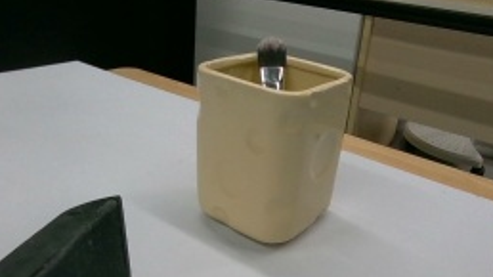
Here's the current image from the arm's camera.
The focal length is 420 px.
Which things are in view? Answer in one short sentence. A cream cup, a brush, a white tabletop and part of a dark gripper are in view.
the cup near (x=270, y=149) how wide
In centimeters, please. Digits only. 9.5
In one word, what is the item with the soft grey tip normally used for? Brushing
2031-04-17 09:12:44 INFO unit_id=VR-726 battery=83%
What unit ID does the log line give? VR-726
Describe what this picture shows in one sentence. A cream, square-sided cup with a brush standing in it sits on a white table, with a dark gripper finger at the lower left.
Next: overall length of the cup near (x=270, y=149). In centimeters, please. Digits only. 14.2
